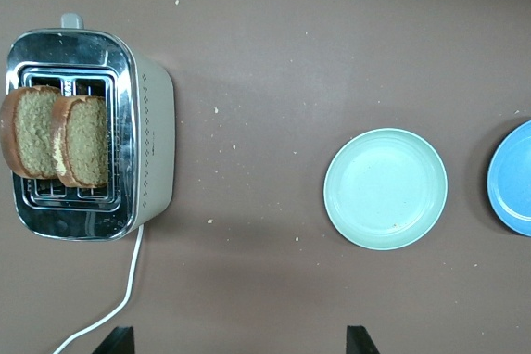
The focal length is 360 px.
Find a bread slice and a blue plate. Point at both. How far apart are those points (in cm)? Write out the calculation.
Bread slice: at (25, 112), depth ≈ 38.4 cm
Blue plate: at (524, 165), depth ≈ 57.2 cm
Gap across the image ≈ 67.7 cm
Depth gap = 57.2 − 38.4 = 18.8 cm
Straight-line distance = √(gap across the image² + depth gap²) = √(67.7² + 18.8²) = 70.3 cm
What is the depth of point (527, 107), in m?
0.568
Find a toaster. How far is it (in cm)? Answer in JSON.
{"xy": [70, 58], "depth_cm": 40.1}
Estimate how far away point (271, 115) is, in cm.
58.1
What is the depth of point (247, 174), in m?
0.597
